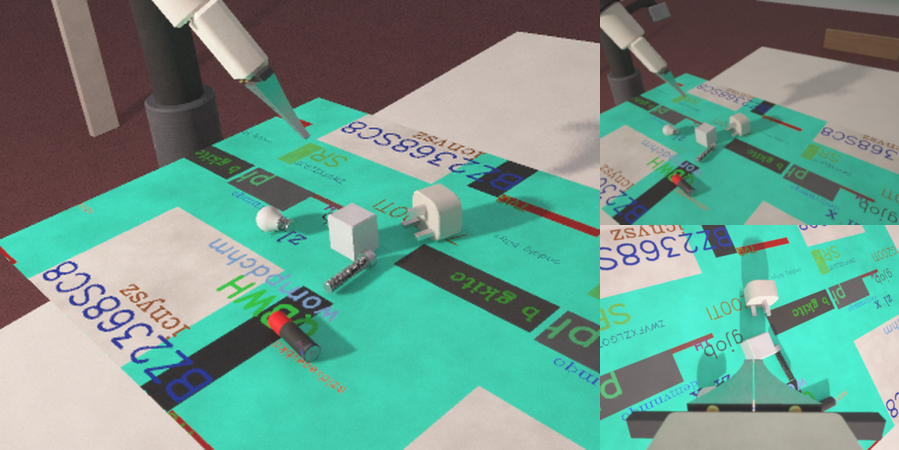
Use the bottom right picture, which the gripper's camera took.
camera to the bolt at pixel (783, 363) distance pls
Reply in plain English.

Around 24.2 centimeters.

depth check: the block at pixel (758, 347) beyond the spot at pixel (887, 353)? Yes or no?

No.

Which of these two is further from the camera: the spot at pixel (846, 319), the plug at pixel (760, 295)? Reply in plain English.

The spot at pixel (846, 319) sits farther back.

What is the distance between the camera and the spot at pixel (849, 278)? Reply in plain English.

Approximately 33.1 centimeters.

